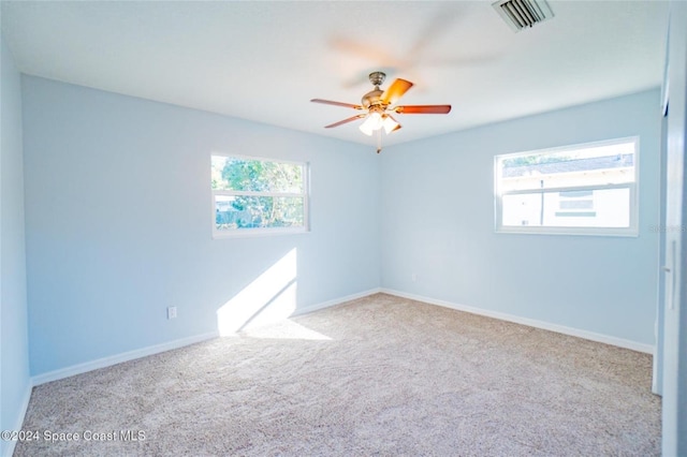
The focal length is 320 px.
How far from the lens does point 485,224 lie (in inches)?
162

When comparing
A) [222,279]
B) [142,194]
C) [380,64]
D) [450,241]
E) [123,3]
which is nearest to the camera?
[123,3]

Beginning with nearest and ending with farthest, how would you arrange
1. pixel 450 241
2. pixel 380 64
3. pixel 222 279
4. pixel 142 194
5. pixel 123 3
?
1. pixel 123 3
2. pixel 380 64
3. pixel 142 194
4. pixel 222 279
5. pixel 450 241

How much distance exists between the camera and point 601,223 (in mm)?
3312

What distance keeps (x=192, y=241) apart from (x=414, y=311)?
289 cm

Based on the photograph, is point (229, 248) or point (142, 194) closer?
point (142, 194)

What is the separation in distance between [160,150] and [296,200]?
1.73 m

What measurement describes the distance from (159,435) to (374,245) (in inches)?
152

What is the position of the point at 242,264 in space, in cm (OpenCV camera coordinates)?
(-118, 42, 373)

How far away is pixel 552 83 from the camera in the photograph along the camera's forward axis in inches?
109

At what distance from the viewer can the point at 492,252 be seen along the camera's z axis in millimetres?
4070

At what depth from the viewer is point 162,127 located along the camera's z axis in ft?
10.3

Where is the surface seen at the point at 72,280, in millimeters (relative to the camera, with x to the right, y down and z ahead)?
(-2266, 435, 2674)

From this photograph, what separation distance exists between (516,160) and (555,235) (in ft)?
3.32

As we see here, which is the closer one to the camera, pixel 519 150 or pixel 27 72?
pixel 27 72

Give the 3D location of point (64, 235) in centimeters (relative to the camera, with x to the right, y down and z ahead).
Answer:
(-229, 6, 263)

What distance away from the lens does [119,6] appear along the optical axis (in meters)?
1.72

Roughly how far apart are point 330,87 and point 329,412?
2.56m

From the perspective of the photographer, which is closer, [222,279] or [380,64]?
[380,64]

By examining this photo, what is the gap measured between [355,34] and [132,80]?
6.29ft

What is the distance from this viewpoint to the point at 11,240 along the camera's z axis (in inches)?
79.4

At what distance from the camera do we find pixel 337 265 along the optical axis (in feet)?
15.6

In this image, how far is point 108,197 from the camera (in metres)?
2.84
